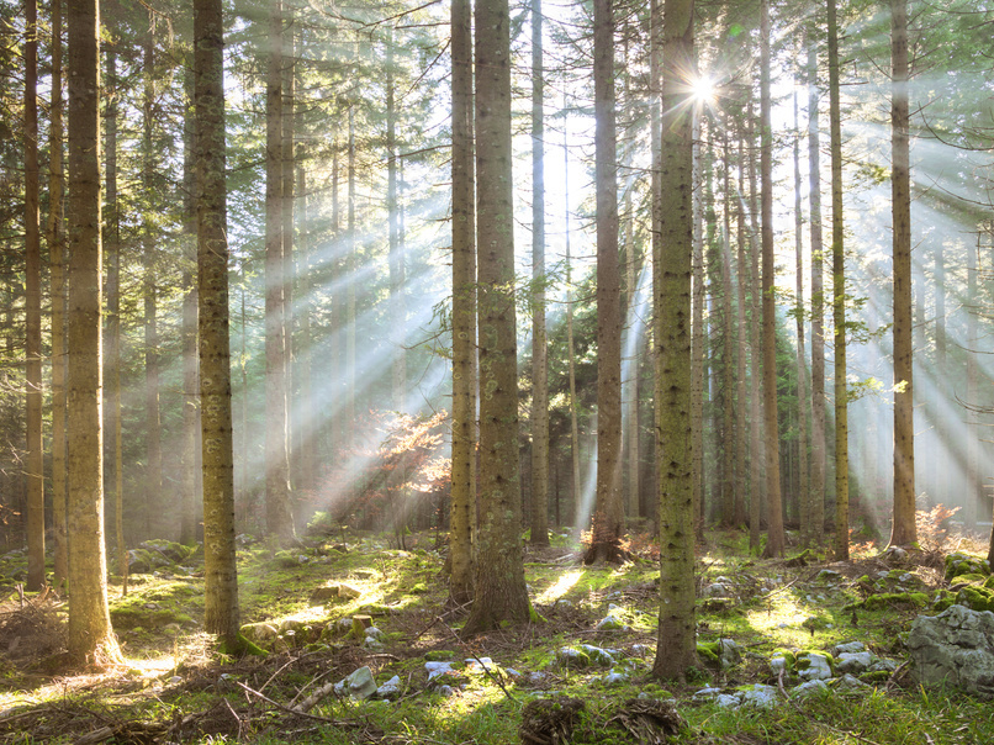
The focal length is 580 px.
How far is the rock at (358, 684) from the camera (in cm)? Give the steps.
Opposite edges: (335, 693), (370, 670)
True span ≈ 35.4 cm
Span in the image = √((370 - 335)² + (693 - 670)²) = 42 px
Depth = focal length × true span / span in the image = 580 × 35.4 / 42 = 488.9 cm
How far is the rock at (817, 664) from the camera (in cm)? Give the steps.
Opposite edges: (798, 666), (830, 666)
True span ≈ 28.1 cm
Span in the image = 830 - 798 = 32 px
Depth = focal length × true span / span in the image = 580 × 28.1 / 32 = 509.3 cm
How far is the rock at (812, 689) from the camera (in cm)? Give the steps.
Opposite edges: (791, 689), (828, 687)
True span ≈ 27.7 cm
Span in the image = √((828 - 791)² + (689 - 687)²) = 37 px
Depth = focal length × true span / span in the image = 580 × 27.7 / 37 = 434.2 cm
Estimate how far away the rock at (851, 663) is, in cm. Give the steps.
Opposite edges: (835, 663), (872, 660)
True span ≈ 32.6 cm
Span in the image = √((872 - 835)² + (663 - 660)²) = 37 px
Depth = focal length × true span / span in the image = 580 × 32.6 / 37 = 511.0 cm
